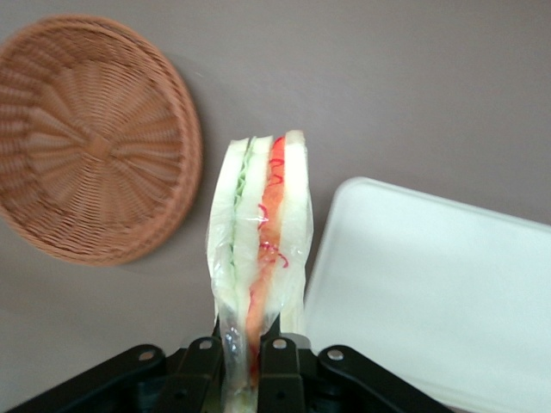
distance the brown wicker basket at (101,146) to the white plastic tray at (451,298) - 19.7 inches
